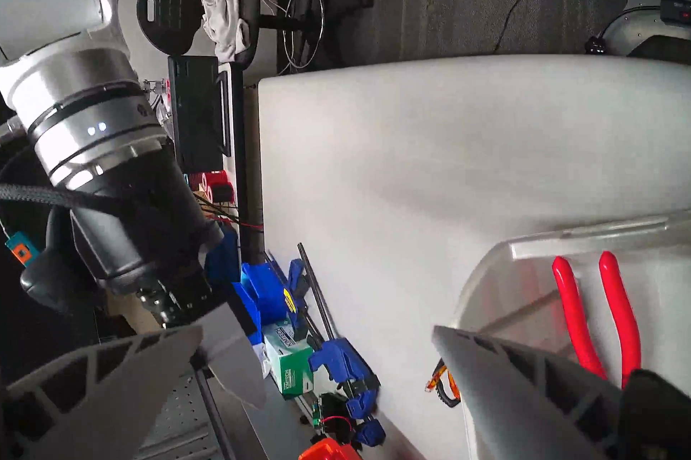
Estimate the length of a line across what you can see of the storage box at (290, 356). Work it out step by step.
Physical size ≈ 16.0 cm
Edges: (279, 322), (302, 394)
Size in the image = √((302 − 279)² + (394 − 322)²) = 76 px
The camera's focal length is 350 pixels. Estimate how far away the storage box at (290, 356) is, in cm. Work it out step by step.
Depth = focal length × physical size ÷ size in the image = 350 × 16.0 ÷ 76 = 73.7 cm
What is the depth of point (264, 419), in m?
0.646
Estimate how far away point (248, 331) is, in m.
0.188
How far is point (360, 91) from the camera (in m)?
0.442
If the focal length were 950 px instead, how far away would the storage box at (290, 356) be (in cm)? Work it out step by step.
Depth = focal length × physical size ÷ size in the image = 950 × 16.0 ÷ 76 = 200.0 cm
